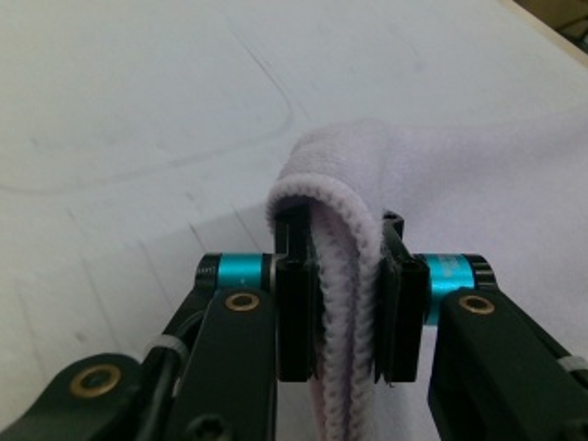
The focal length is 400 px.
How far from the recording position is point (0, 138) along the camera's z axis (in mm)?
156

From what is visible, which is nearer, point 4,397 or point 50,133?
point 4,397

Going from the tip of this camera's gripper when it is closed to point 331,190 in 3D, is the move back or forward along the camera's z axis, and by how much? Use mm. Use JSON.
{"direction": "back", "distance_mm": 23}

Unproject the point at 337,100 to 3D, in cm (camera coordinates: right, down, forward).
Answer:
(2.5, -7.0, 23.2)

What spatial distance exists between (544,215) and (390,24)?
0.194m

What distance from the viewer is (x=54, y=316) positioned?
0.123 metres

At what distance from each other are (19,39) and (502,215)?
24.9 cm

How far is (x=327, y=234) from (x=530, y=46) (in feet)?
1.271

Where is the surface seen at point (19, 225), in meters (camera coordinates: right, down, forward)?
(-0.095, 0.002, 0.137)

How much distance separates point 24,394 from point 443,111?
255 millimetres

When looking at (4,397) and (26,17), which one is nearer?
(4,397)

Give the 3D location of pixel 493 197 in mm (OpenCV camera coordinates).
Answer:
(98, -11, 195)

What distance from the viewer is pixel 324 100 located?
0.229m

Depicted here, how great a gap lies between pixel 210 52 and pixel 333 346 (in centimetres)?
19.4

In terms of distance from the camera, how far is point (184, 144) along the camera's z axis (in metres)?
0.180

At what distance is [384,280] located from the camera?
0.272 feet

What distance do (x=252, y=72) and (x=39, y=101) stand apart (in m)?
0.107

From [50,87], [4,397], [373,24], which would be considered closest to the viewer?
[4,397]

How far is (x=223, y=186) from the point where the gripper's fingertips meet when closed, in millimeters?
74

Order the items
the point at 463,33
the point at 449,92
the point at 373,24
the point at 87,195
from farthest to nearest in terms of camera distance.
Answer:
the point at 463,33 → the point at 373,24 → the point at 449,92 → the point at 87,195

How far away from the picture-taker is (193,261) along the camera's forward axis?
147 millimetres

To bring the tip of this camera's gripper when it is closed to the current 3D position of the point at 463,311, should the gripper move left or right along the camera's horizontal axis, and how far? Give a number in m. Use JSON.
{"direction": "right", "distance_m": 0.019}

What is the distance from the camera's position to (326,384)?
0.288ft

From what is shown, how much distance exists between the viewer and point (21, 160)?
15.3 cm

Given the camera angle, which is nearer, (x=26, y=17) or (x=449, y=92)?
(x=26, y=17)

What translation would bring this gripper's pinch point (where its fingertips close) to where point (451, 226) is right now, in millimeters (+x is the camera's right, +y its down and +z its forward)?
(62, -5, 69)

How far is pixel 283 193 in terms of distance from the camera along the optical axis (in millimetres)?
94
